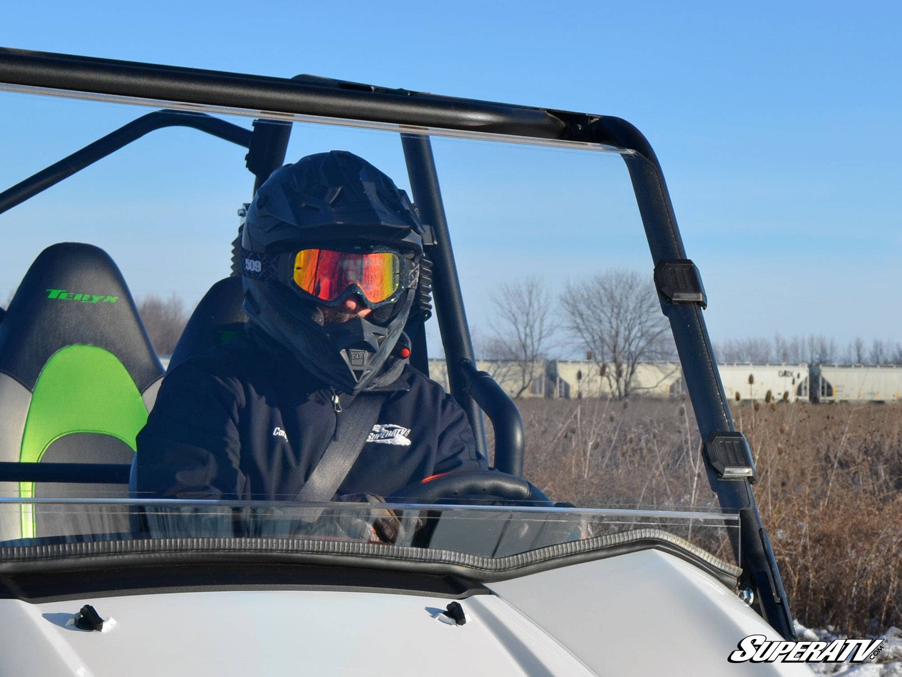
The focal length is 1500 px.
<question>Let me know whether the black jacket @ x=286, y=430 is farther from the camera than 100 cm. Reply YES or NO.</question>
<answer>YES.</answer>
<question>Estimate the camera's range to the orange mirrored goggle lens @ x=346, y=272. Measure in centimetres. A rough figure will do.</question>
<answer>214 cm.</answer>
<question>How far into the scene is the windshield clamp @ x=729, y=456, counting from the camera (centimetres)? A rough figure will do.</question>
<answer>212 cm.</answer>
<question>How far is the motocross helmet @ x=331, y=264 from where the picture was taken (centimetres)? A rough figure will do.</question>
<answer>213 cm.</answer>
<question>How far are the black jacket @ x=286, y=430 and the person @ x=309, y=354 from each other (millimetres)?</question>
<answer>116 mm.</answer>
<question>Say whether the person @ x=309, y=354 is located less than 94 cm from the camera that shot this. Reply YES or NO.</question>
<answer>NO.</answer>
